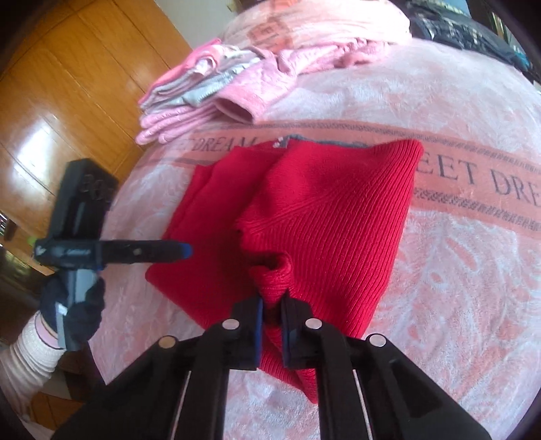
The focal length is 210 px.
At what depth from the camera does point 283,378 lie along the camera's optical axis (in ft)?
0.501

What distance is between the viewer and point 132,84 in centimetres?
120.4

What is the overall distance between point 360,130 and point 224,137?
293mm

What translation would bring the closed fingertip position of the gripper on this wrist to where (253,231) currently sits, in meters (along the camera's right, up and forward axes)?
(-0.016, 0.036, 0.048)

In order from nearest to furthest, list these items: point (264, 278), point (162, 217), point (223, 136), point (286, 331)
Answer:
point (286, 331) < point (264, 278) < point (162, 217) < point (223, 136)

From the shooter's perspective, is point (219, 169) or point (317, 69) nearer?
point (219, 169)

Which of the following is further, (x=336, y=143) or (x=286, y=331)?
(x=336, y=143)

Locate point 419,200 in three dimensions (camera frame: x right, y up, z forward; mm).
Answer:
(165, 34, 187)

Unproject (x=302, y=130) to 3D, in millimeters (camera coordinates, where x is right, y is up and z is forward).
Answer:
(54, 170, 321)

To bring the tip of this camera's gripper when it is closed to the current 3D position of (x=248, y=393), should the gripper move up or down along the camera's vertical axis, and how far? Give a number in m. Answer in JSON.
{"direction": "down", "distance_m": 0.129}

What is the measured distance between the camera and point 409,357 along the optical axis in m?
0.122

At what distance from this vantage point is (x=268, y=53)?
18.17 inches

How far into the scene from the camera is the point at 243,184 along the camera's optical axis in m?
0.285

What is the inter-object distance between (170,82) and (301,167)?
545 mm

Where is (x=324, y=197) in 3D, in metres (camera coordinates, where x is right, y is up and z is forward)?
(0.045, 0.028, 0.170)

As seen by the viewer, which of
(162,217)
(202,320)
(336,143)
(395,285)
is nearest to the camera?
(395,285)

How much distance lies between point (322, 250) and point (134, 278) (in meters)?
0.355

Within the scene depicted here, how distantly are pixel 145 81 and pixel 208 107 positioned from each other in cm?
165.8

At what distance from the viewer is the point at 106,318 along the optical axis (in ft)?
1.031

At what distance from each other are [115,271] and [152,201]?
0.190 meters

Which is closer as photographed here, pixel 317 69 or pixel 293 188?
pixel 293 188

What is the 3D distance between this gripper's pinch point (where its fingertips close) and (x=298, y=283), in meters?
0.027

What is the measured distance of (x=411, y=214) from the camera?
0.184 metres

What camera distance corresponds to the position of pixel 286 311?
9.2 cm

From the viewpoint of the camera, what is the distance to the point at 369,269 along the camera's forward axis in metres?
0.131

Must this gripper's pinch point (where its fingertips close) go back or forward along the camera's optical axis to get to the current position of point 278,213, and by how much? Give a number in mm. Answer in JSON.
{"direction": "forward", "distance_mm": 48}

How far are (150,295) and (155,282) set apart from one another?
0.145 feet
